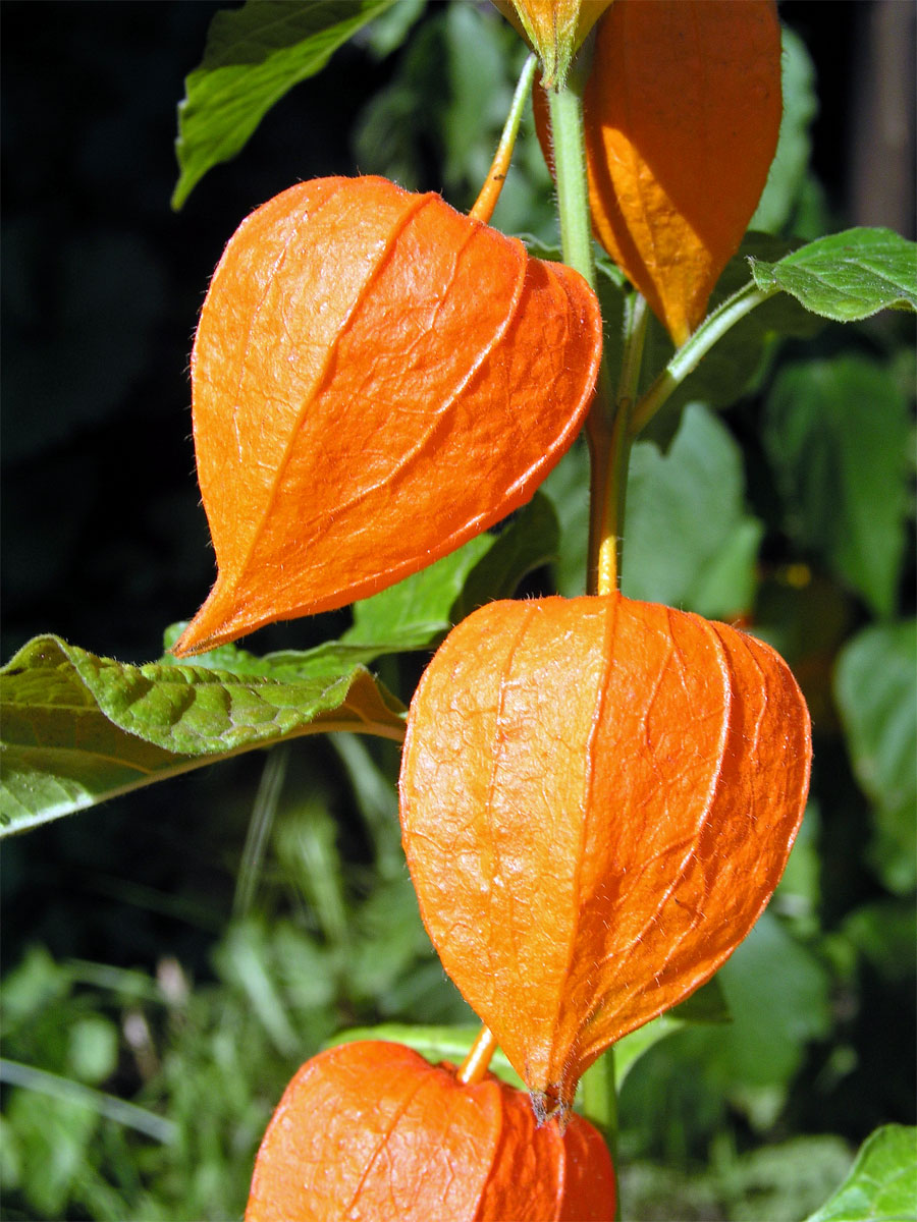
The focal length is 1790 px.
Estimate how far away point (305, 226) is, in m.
0.187
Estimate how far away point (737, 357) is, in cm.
26.9
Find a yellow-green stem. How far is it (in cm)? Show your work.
Pixel: (505, 147)
Edges: (481, 220), (533, 55)
Apparent size = √((533 − 481)² + (220 − 55)²) = 173 px
Real size ≈ 2.0 cm
Distance = focal length × real size ÷ apparent size = 1790 × 2.0 ÷ 173 = 20.7 cm
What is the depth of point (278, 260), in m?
0.187
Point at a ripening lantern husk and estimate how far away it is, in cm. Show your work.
Pixel: (595, 814)
Edges: (537, 1107), (654, 605)
Apparent size = √((654 − 537)² + (1107 − 605)²) = 515 px
Real size ≈ 5.2 cm
Distance = focal length × real size ÷ apparent size = 1790 × 5.2 ÷ 515 = 18.1 cm
